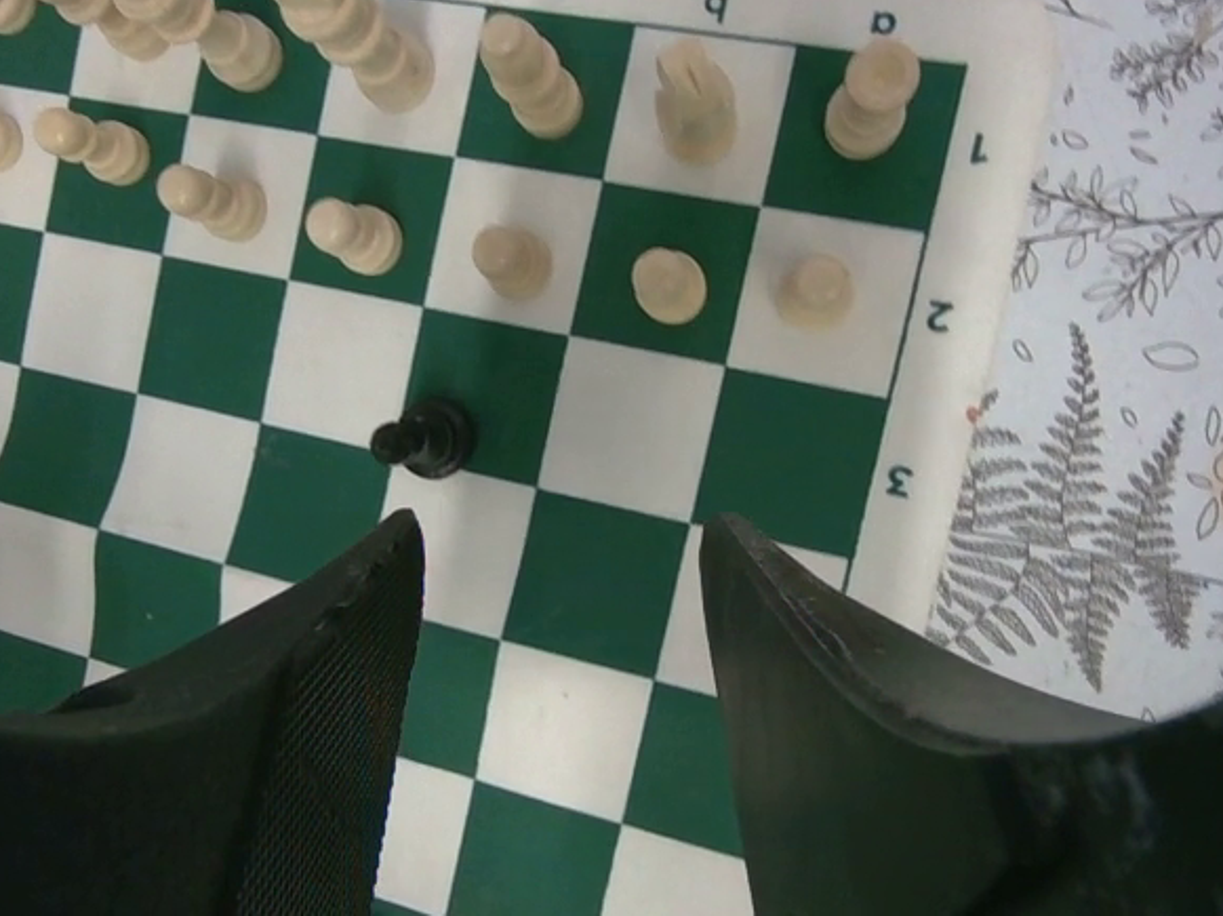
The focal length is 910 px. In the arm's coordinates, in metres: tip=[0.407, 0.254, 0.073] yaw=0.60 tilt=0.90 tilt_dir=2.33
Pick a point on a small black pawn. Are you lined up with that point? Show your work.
Small black pawn: at (419, 443)
Where the gripper would land if lowered vertically: (624, 502)
Gap right in the picture ≈ -0.042 m
Gap up in the picture ≈ 0.014 m
Picture right, in the arm's axes = (cos(yaw), sin(yaw)) = (cos(0.60), sin(0.60)) = (0.825, 0.565)
Picture up, in the arm's axes = (-sin(yaw), cos(yaw)) = (-0.565, 0.825)
Move = gap right × picture right + gap up × picture up = -0.042 × (0.825, 0.565) + 0.014 × (-0.565, 0.825) = (-0.043, -0.012) m
Goal = tip + move = (0.407, 0.254) + (-0.043, -0.012) = (0.364, 0.242) m
Length of the move = √((-0.043)² + (-0.012)²) = 0.045 m
Lined up (within 0.02 m)? 0.045 ≥ 0.02, so no
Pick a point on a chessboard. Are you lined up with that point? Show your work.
Chessboard: at (43, 464)
Where the gripper would land if lowered vertically: (624, 502)
Gap right in the picture ≈ -0.159 m
Gap up in the picture ≈ 0.009 m
Picture right, in the arm's axes = (cos(yaw), sin(yaw)) = (cos(0.60), sin(0.60)) = (0.825, 0.565)
Picture up, in the arm's axes = (-sin(yaw), cos(yaw)) = (-0.565, 0.825)
Move = gap right × picture right + gap up × picture up = -0.159 × (0.825, 0.565) + 0.009 × (-0.565, 0.825) = (-0.136, -0.082) m
Goal = tip + move = (0.407, 0.254) + (-0.136, -0.082) = (0.271, 0.172) m
Length of the move = √((-0.136)² + (-0.082)²) = 0.159 m
Lined up (within 0.02 m)? 0.159 ≥ 0.02, so no
